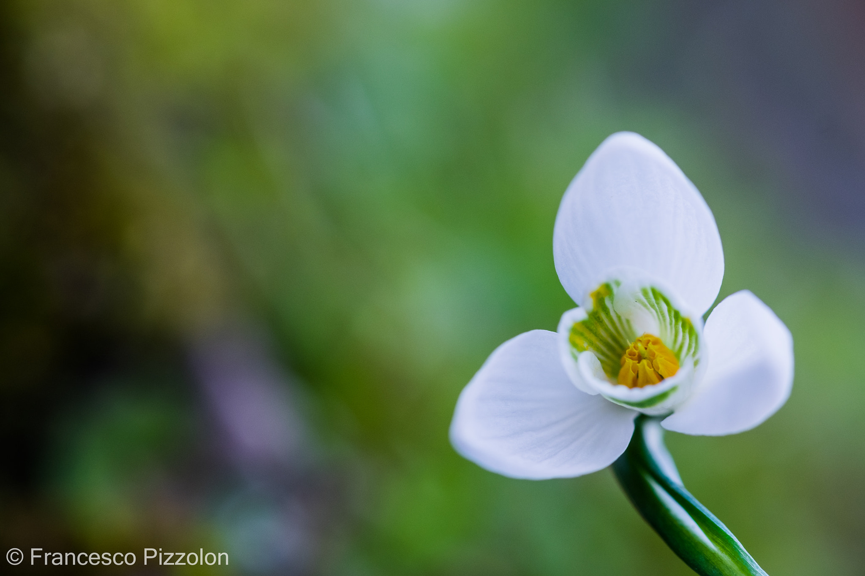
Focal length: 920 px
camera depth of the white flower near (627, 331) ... 8 cm
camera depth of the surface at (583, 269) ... 7 cm
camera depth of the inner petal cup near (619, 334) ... 8 cm
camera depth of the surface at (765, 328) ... 6 cm
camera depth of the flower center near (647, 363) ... 7 cm
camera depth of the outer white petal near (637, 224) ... 7 cm
